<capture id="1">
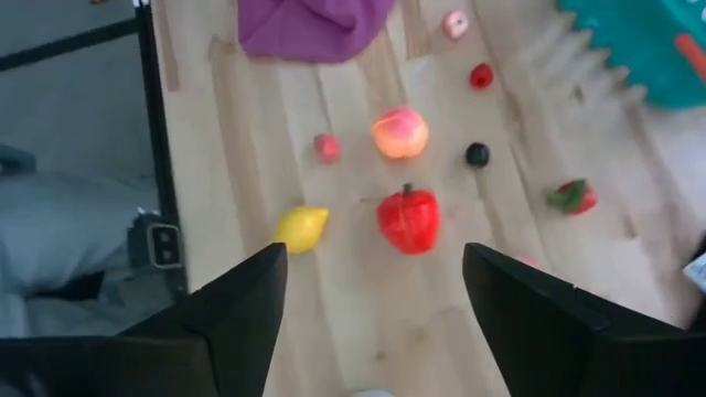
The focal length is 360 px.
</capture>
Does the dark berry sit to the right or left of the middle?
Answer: right
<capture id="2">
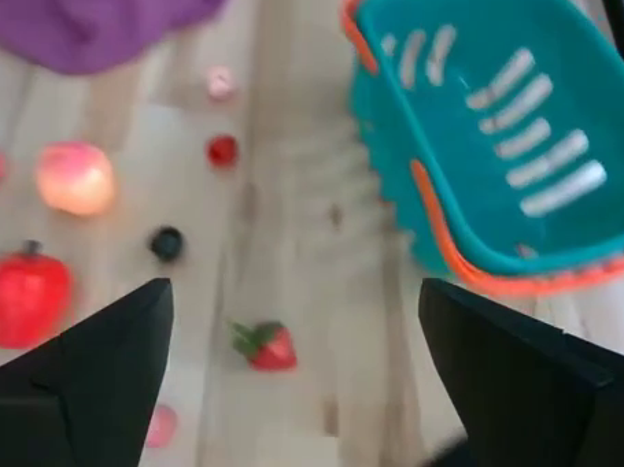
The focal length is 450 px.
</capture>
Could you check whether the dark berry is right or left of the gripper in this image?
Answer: left
